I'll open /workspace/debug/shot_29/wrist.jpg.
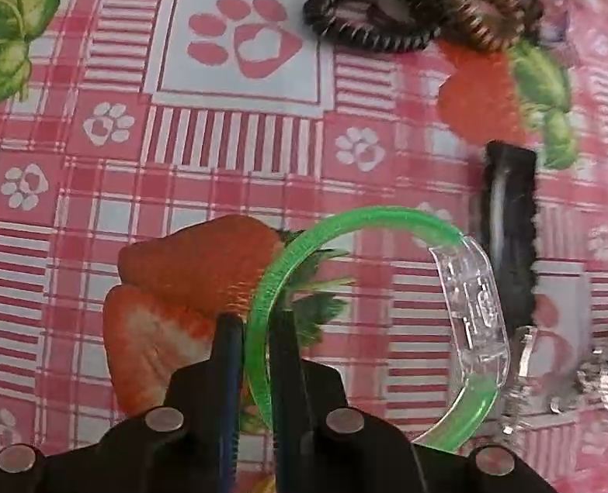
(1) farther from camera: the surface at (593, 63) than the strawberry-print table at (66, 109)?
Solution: Yes
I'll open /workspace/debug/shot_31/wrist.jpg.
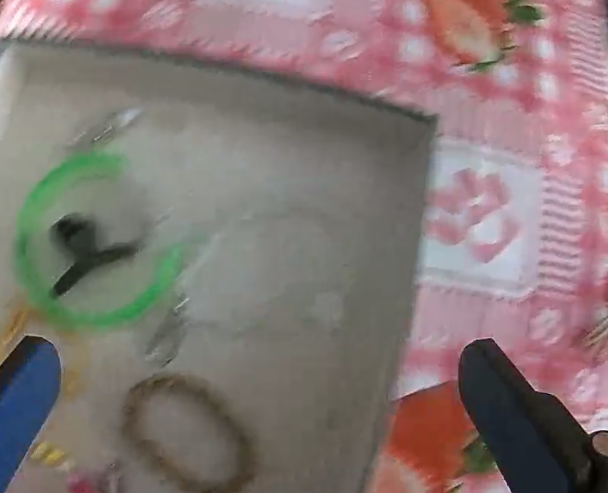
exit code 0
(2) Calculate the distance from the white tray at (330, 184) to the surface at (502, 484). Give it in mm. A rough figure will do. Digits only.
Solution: 172
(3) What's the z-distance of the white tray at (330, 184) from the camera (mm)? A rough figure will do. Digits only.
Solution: 215
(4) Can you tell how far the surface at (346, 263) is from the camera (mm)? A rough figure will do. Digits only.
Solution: 210
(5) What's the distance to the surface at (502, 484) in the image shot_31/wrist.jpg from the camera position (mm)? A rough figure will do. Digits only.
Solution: 205
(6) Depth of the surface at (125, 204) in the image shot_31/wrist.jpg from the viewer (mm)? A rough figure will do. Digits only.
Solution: 204
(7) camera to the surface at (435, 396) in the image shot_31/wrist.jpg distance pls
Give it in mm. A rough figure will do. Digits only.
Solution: 209
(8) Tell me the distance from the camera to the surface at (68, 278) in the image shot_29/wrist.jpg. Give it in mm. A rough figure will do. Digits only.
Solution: 157
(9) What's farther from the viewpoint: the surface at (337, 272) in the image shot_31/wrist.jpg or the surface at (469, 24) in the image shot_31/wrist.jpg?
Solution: surface at (469, 24) in the image shot_31/wrist.jpg
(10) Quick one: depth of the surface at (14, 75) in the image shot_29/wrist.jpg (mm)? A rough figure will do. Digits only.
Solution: 165
